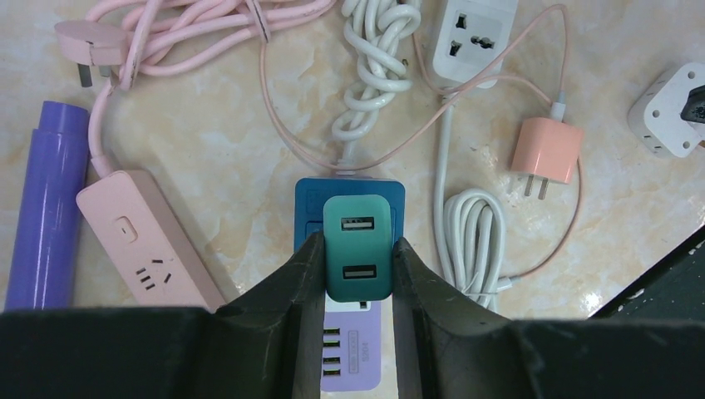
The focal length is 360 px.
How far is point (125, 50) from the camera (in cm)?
22.9
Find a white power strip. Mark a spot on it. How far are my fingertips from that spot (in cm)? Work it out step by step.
Where the fingertips would meet: pixel (358, 246), depth ≈ 14.9 cm
White power strip: pixel (475, 21), depth ≈ 24.9 cm
Ahead = object depth - fingertip depth = 24.9 - 14.9 = 10.0 cm
Right of the fingertips ≈ 8.2 cm
Down from the fingertips ≈ -14.4 cm
Straight-line distance = sqrt(ahead^2 + right^2 + down^2) = sqrt(10.0^2 + 8.2^2 + (-14.4)^2) = 19.4 cm
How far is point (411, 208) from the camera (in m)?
0.29
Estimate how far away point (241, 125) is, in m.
0.27
